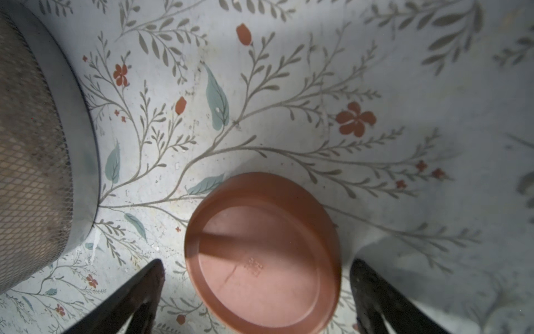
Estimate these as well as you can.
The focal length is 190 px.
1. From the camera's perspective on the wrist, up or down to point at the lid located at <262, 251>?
Up
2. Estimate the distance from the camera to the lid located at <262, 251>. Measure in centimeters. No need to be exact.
About 9 centimeters
